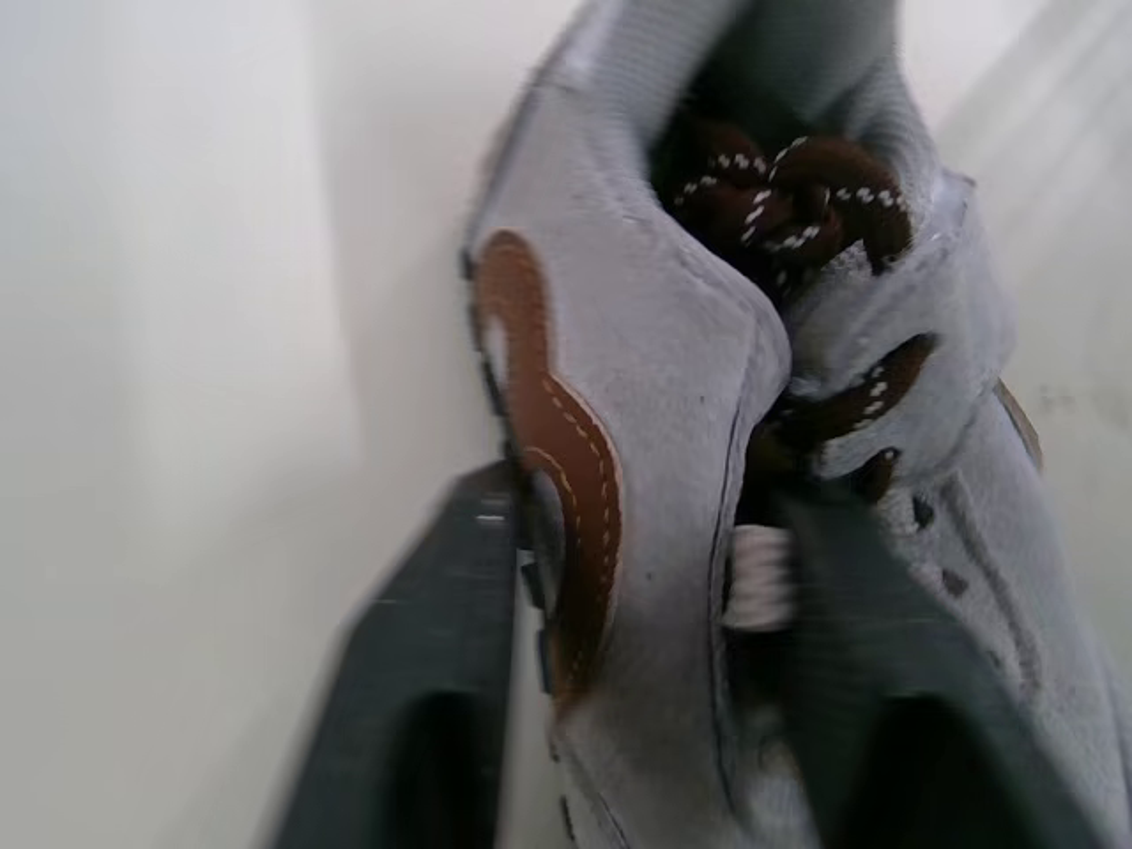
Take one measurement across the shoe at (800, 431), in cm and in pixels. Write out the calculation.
Real size ≈ 6.3 cm
Edges: (529, 485), (1003, 391)
Apparent size = √((1003 − 529)² + (485 − 391)²) = 483 px
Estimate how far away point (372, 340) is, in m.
0.114
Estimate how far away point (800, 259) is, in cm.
8.0
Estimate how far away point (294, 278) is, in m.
0.115
